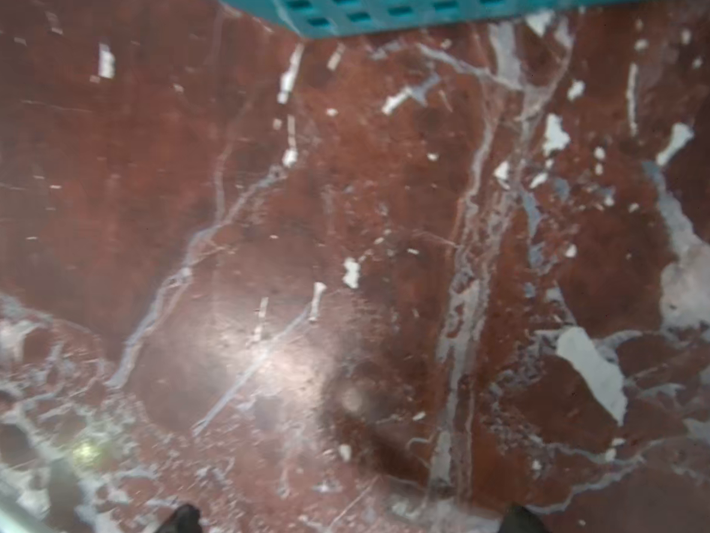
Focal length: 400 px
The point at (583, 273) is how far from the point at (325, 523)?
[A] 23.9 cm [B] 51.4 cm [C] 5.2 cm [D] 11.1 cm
[D] 11.1 cm
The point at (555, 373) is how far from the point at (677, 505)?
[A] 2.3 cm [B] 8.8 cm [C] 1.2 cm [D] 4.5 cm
[D] 4.5 cm
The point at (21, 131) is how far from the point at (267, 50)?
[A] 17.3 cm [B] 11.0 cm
[B] 11.0 cm
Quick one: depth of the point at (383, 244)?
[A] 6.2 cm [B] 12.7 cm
[B] 12.7 cm
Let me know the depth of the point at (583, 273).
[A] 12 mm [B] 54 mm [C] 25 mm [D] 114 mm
[D] 114 mm
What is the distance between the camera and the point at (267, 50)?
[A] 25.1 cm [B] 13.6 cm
[B] 13.6 cm
